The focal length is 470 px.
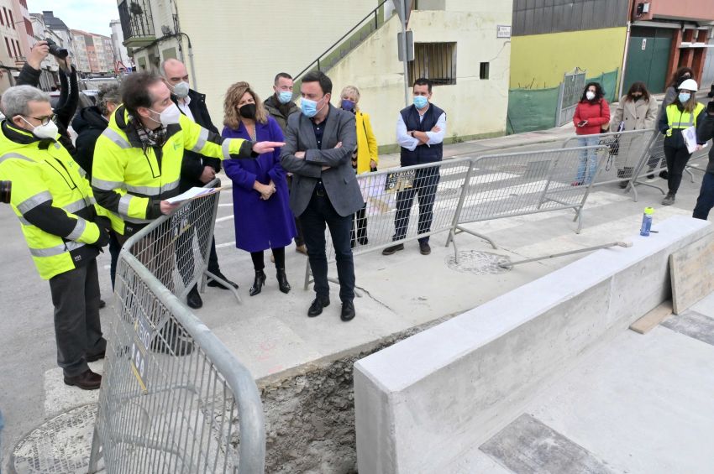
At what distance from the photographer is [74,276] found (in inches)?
118

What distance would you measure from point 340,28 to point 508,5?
5.05 m

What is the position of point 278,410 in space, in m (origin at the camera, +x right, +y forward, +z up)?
(-0.53, 3.20, -1.18)

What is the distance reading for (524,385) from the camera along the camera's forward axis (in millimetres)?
3141

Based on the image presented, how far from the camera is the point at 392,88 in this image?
12180 mm

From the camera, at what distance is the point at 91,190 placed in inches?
123

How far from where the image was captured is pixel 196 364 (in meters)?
1.48

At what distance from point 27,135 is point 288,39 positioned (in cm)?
1028

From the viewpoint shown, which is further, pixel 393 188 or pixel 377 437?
pixel 393 188

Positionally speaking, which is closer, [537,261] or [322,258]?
[322,258]

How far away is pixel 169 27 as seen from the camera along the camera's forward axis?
11234 millimetres

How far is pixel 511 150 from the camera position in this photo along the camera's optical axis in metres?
12.6

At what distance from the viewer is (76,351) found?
122 inches

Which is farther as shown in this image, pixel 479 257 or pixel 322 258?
pixel 479 257

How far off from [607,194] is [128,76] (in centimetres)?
753

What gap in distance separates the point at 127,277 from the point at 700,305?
4.76 m

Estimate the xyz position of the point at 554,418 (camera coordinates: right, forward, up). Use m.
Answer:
(1.30, 3.09, -1.19)

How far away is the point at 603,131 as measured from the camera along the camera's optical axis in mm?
8055

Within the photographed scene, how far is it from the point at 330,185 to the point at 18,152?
1.93 m

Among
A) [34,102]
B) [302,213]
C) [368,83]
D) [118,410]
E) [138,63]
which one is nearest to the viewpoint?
[118,410]

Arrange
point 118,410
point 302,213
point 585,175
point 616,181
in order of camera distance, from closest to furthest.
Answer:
point 118,410 → point 302,213 → point 585,175 → point 616,181

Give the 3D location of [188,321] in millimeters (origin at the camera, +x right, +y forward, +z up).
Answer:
(-544, 1517, -274)

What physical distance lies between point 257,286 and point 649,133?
6585 millimetres
